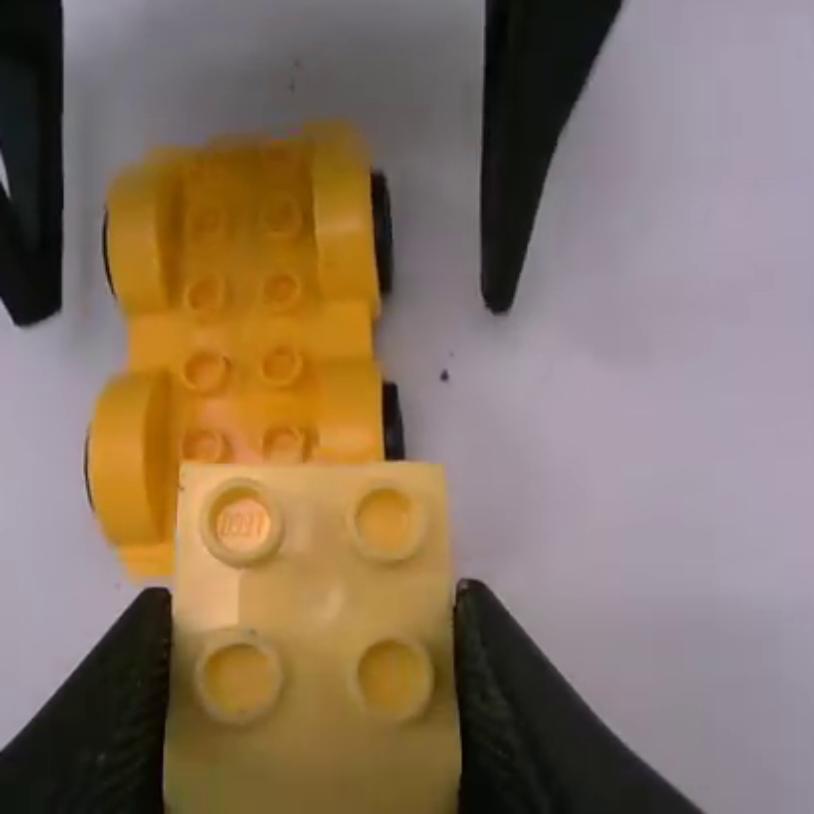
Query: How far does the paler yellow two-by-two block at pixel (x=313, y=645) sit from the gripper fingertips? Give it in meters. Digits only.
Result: 0.009
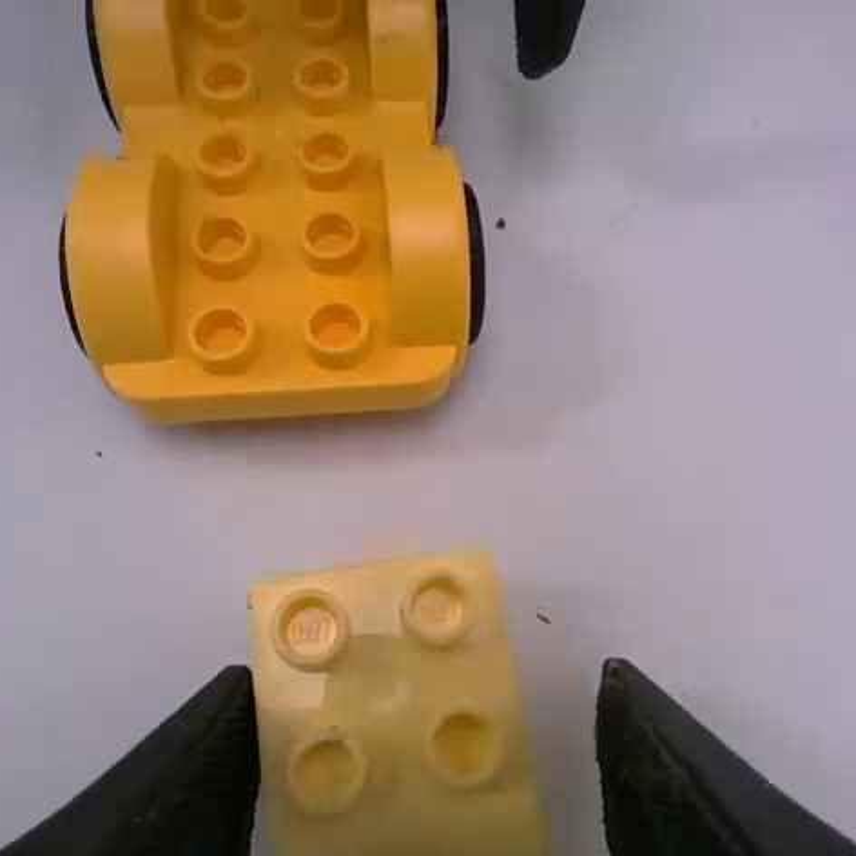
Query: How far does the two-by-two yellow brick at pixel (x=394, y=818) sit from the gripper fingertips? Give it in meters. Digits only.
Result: 0.016
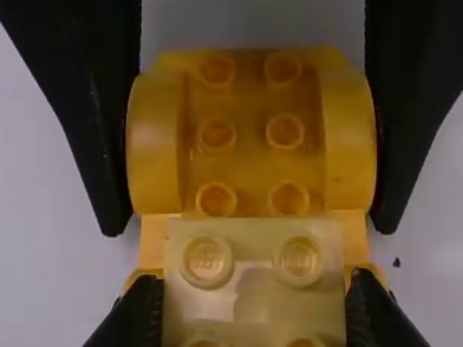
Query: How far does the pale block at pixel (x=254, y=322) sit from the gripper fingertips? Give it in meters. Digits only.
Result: 0.003
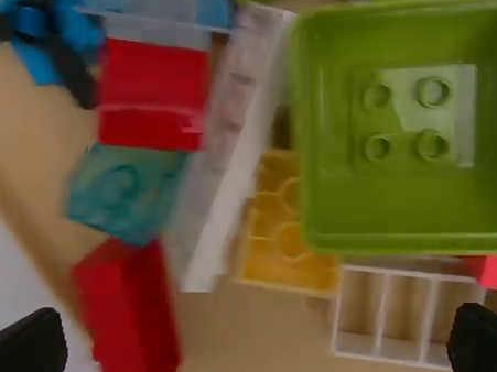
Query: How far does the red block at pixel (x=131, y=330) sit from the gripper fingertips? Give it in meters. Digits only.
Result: 0.081
